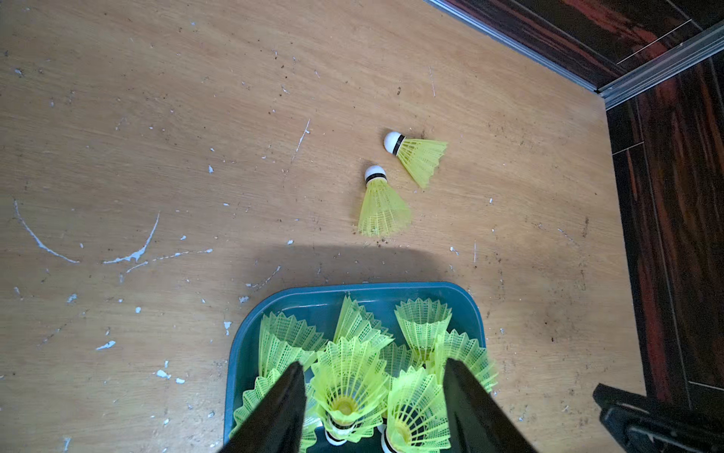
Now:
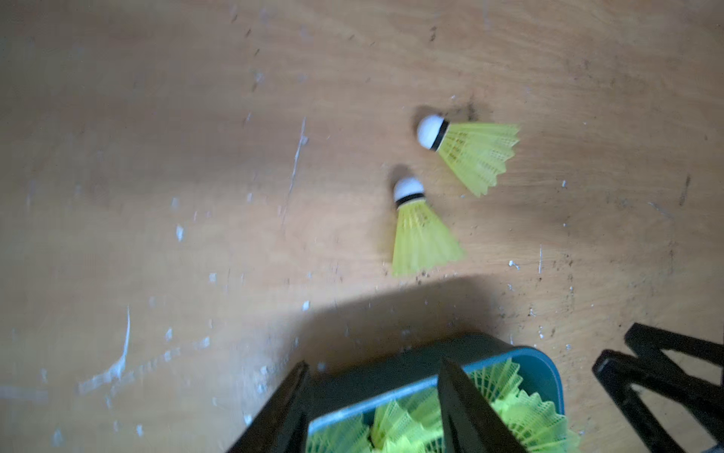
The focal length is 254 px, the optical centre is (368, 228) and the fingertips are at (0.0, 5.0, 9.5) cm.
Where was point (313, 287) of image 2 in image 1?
[298, 230]
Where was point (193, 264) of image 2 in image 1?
[214, 193]
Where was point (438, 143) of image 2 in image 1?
[397, 149]
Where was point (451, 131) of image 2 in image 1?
[405, 141]
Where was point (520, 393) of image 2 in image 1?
[451, 333]
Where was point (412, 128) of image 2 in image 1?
[381, 140]
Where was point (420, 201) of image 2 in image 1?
[382, 179]
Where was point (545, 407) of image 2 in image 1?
[473, 344]
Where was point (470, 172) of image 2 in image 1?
[417, 166]
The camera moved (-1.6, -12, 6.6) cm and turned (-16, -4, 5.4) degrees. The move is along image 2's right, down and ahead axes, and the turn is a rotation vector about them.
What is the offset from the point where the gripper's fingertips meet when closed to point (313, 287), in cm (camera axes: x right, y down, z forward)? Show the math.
Same point in image 1: (298, 230)
Lens distortion: small
With the camera's turn undone = (298, 230) rotated by (16, 4, -5.4) degrees = (312, 164)
Disparity in y = 164 - 287 = -123 px
Pixels from centre = 164 - 228 = -64 px
Depth = (focal length * move down - pixels from centre * move ahead) / disparity = (254 * (-12) - (-64) * 6.6) / (-123) = (-3048 - (-422.4)) / (-123) = -2625.6 / (-123) = 21.3 cm
Right of the camera ≈ -4.6 cm
Down from the camera ≈ 4.7 cm
From the fingertips = (right, down, depth) - fingertips = (-4.6, 4.7, 21.3) - (0.0, 5.0, 9.5) = (-4.6, -0.3, 11.8) cm
Between the fingers? no
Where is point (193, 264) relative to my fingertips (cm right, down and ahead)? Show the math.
Same point in image 1: (214, 193)
Lens distortion: small
With the camera's turn undone = (214, 193) rotated by (16, 4, -5.4) degrees = (221, 134)
Disparity in y = 134 - 264 = -130 px
Pixels from centre = 134 - 228 = -94 px
Depth = (focal length * move down - pixels from centre * move ahead) / disparity = (254 * (-12) - (-94) * 6.6) / (-130) = (-3048 - (-620.4)) / (-130) = -2427.6 / (-130) = 18.7 cm
Right of the camera ≈ -12.9 cm
Down from the camera ≈ 2.5 cm
From the fingertips = (right, down, depth) - fingertips = (-12.9, 2.5, 18.7) - (0.0, 5.0, 9.5) = (-12.9, -2.5, 9.2) cm
Between the fingers? no
